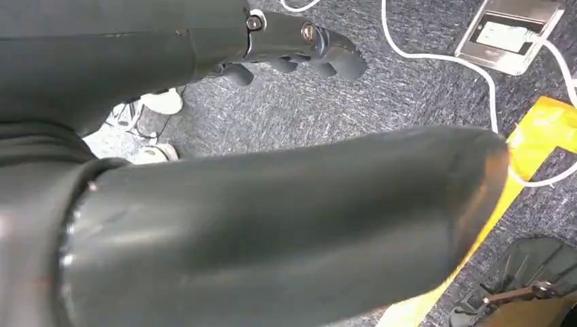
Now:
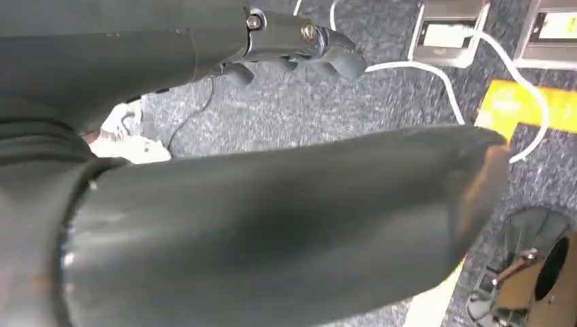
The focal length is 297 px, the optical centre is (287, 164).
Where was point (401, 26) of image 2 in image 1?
[456, 16]
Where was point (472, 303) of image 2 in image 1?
[455, 314]
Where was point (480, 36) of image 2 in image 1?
[541, 44]
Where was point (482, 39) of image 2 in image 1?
[543, 49]
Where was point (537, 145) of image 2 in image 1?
[570, 174]
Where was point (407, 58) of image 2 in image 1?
[453, 53]
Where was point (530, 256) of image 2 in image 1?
[542, 288]
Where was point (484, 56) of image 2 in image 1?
[540, 67]
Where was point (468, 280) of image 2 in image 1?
[457, 291]
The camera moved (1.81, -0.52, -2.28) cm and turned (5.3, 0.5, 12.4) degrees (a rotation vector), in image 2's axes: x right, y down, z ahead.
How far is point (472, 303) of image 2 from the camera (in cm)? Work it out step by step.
Same point in image 1: (455, 314)
Lens distortion: small
Corrected for the turn = (455, 314) rotated by (-5.3, -0.5, -12.4) degrees = (492, 307)
Shift in x = 492 - 472 = 20 px
Pixels from centre = 492 - 287 = 205 px
Depth = (focal length * move right - pixels from centre * move ahead) / shift = (297 * 1.81 - 205 * (-2.28)) / 20 = (537.57 - (-467.4)) / 20 = 1004.97 / 20 = 50.2 cm
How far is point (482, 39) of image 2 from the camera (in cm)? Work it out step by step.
Same point in image 1: (543, 49)
Lens distortion: small
Corrected for the turn = (543, 49) rotated by (-5.3, -0.5, -12.4) degrees = (503, 31)
Shift in x = 503 - 482 = 21 px
Pixels from centre = 503 - 287 = 216 px
Depth = (focal length * move right - pixels from centre * move ahead) / shift = (297 * 1.81 - 216 * (-2.28)) / 21 = (537.57 - (-492.48)) / 21 = 1030.05 / 21 = 49.0 cm
